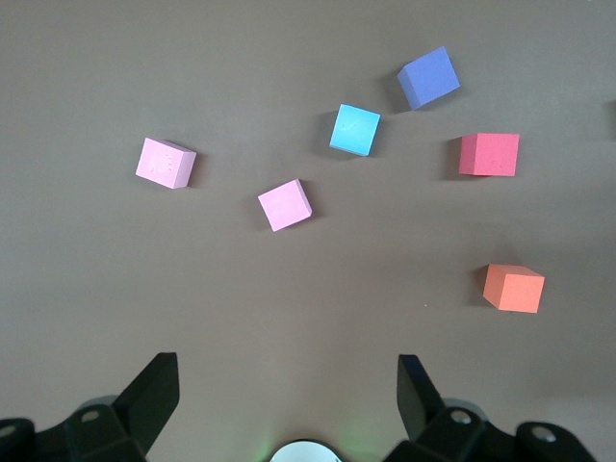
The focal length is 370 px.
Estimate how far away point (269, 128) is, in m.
0.61
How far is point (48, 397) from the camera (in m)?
0.72
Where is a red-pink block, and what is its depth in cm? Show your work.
Pixel: (488, 154)
Edge pixels: (461, 153), (517, 155)
Size in the image = √((517 - 461)² + (155 - 153)²) = 56 px
Real size ≈ 8.0 cm
Distance = focal length · real size / size in the image = 370 · 8.0 / 56 = 52.9 cm
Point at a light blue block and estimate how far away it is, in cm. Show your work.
Pixel: (356, 124)
Edge pixels: (348, 152), (360, 109)
Size in the image = √((360 - 348)² + (152 - 109)²) = 45 px
Real size ≈ 6.3 cm
Distance = focal length · real size / size in the image = 370 · 6.3 / 45 = 51.8 cm
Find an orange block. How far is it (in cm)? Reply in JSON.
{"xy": [514, 288], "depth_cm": 57.4}
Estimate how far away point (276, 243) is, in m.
0.64
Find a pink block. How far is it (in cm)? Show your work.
Pixel: (166, 163)
Edge pixels: (141, 155), (190, 171)
Size in the image = √((190 - 141)² + (171 - 155)²) = 52 px
Real size ≈ 7.7 cm
Distance = focal length · real size / size in the image = 370 · 7.7 / 52 = 54.8 cm
